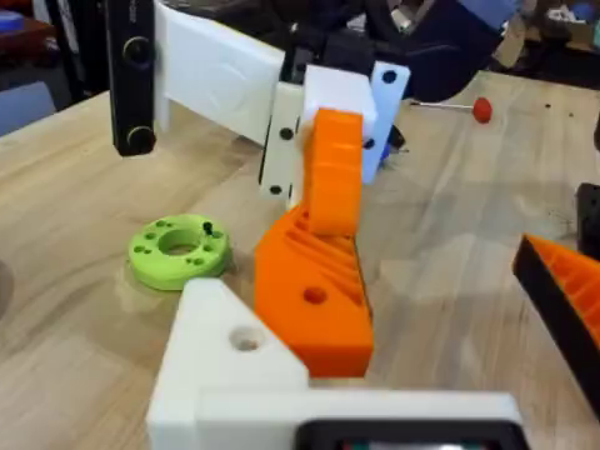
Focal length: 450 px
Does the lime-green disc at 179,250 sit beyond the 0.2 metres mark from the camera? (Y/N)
Y
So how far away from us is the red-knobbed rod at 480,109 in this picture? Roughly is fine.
69 centimetres
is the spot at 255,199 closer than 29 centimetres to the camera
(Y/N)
N
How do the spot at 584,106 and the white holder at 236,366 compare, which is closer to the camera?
the white holder at 236,366
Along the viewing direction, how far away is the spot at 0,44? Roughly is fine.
130 centimetres
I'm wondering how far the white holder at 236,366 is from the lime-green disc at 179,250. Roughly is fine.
31 centimetres
